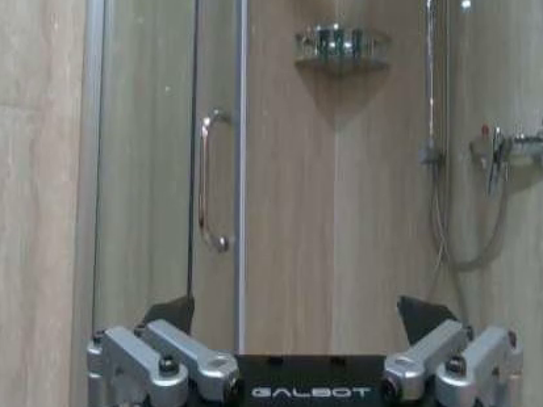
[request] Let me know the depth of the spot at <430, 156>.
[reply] 114.7 cm.
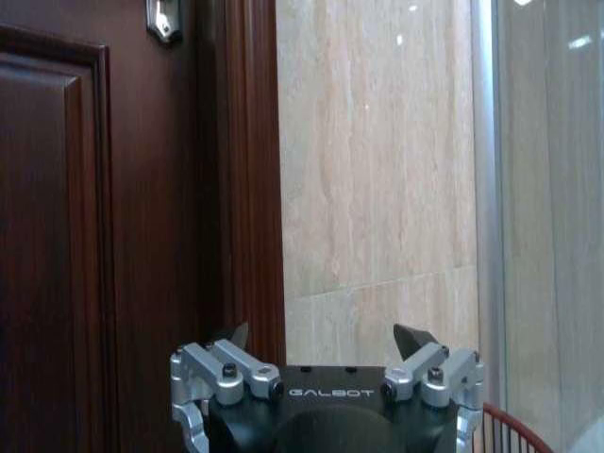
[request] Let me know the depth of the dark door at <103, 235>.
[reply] 40.4 cm.
